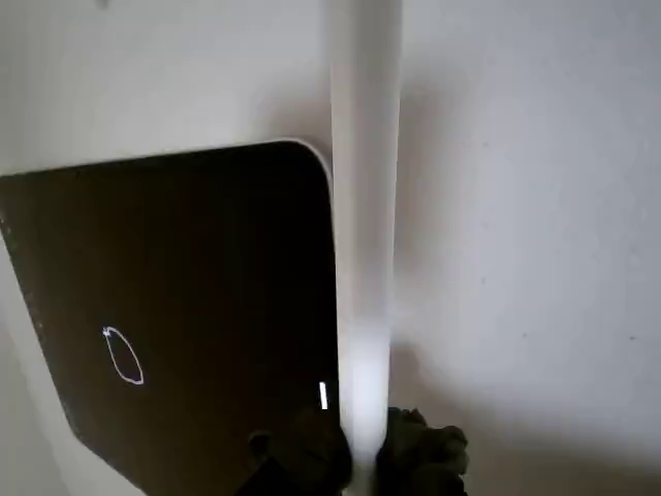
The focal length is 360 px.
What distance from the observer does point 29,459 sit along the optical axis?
388 mm

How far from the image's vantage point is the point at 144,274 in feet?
0.518

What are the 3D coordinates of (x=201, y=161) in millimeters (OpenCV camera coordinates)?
(-32, -35, 115)

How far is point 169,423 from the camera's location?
0.618 feet

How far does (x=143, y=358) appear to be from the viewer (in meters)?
0.185

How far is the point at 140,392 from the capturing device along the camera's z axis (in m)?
0.200

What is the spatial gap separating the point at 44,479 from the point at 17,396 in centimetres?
10.8

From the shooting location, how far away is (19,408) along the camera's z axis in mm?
375

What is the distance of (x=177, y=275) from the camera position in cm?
14.2

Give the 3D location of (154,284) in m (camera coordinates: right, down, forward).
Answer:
(-0.064, 0.006, 0.155)

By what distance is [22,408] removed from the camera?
0.377m

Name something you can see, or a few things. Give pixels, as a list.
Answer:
- apple pencil (364, 207)

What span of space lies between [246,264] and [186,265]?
3.3cm
